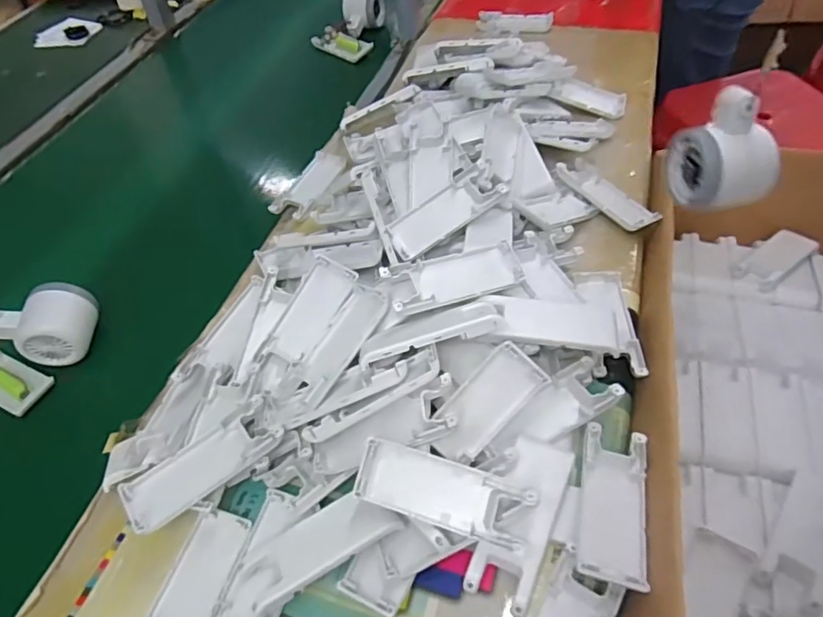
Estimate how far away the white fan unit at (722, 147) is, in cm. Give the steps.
Edge pixels: (727, 85), (727, 208)
Actual size ≈ 8.7 cm
Size in the image = 208 − 85 = 123 px
Focal length ≈ 580 px
Distance = focal length × actual size ÷ size in the image = 580 × 8.7 ÷ 123 = 41.0 cm
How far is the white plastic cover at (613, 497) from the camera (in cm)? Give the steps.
Edge pixels: (598, 424), (598, 579)
Actual size ≈ 9.7 cm
Size in the image = 579 − 424 = 155 px
Distance = focal length × actual size ÷ size in the image = 580 × 9.7 ÷ 155 = 36.3 cm
